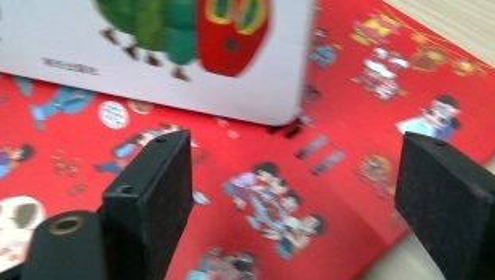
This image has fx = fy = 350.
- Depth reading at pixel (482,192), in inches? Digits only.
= 2.4
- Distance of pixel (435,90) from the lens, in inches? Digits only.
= 5.6
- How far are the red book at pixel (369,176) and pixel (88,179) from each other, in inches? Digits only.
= 4.1
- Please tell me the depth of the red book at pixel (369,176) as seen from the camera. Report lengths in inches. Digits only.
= 4.9
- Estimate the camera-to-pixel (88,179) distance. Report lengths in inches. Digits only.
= 5.3
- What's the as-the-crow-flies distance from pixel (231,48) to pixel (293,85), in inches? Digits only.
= 1.0
